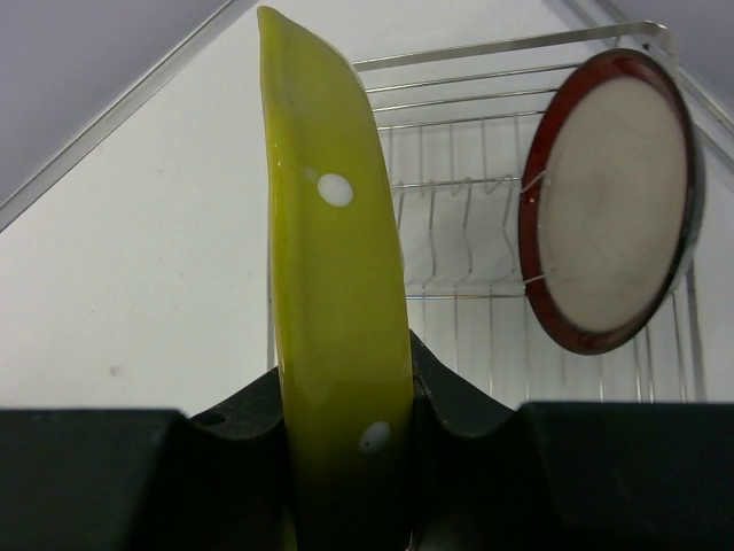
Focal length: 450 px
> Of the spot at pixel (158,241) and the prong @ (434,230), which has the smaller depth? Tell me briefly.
Should be the prong @ (434,230).
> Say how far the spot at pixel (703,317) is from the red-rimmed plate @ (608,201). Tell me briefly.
Estimated: 175 millimeters.
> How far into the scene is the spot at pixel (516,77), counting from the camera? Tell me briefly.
It's roughly 441 millimeters from the lens.
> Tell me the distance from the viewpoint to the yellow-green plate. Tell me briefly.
About 83 millimeters.
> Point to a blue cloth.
This image doesn't seem to have a blue cloth in it.
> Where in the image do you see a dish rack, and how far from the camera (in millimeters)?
(505,48), 347 millimeters
